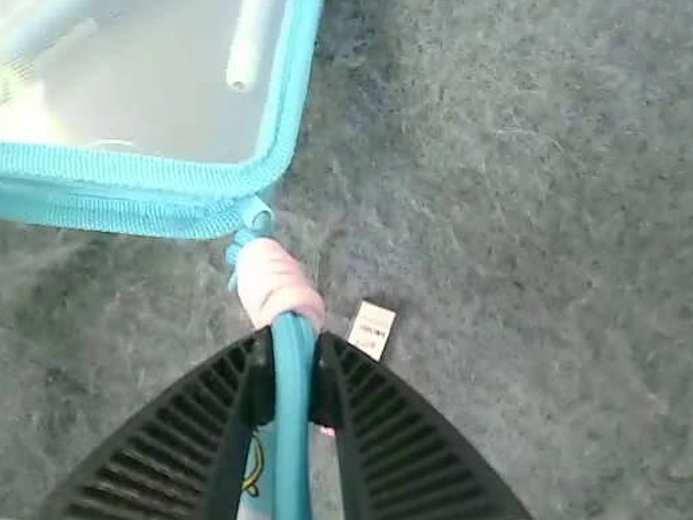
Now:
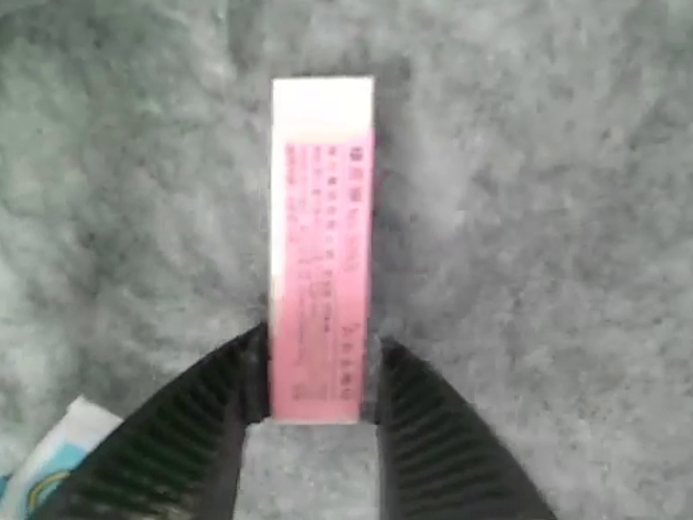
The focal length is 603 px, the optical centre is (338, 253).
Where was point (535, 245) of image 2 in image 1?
[441, 365]
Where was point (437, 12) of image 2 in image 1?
[394, 275]
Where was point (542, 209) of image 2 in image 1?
[442, 350]
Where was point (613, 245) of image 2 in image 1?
[473, 365]
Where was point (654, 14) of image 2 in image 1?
[475, 275]
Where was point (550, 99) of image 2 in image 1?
[439, 306]
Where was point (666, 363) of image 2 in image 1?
[506, 421]
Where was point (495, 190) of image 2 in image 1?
[422, 342]
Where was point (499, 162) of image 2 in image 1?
[422, 331]
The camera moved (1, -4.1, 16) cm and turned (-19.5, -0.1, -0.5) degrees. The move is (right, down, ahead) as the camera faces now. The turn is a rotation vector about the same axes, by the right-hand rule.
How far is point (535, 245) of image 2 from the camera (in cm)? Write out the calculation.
Match in image 1: (441, 365)
Lens distortion: small
With the camera's turn undone = (441, 365) rotated by (19.5, 0.1, 0.5) degrees = (442, 159)
Parallax in x = 442 − 535 = -93 px
Pixels from centre = 442 − 338 = 104 px
Depth = (focal length × move right − pixels from centre × move ahead) ÷ parallax = (603 × 1 − 104 × 16) ÷ (-93) = (603 − 1664) ÷ (-93) = -1061 ÷ (-93) = 11.4 cm
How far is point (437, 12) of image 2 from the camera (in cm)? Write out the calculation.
Match in image 1: (394, 275)
Lens distortion: small
With the camera's turn undone = (394, 275) rotated by (19.5, 0.1, 0.5) degrees = (398, 64)
Parallax in y = 64 − 12 = 52 px
Pixels from centre = 64 − 253 = -189 px
Depth = (focal length × move down − pixels from centre × move ahead) ÷ parallax = (603 × (-4.1) − (-189) × 16) ÷ 52 = (-2472.3 − (-3024)) ÷ 52 = 551.7 ÷ 52 = 10.6 cm
